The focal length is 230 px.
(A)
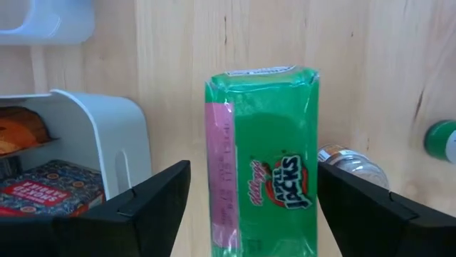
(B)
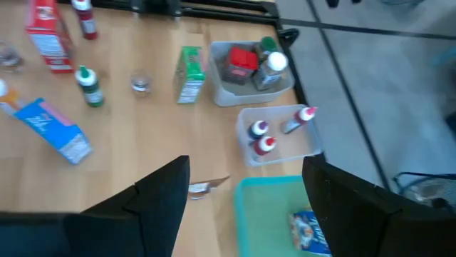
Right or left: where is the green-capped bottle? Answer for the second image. left
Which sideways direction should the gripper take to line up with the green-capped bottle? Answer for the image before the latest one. right
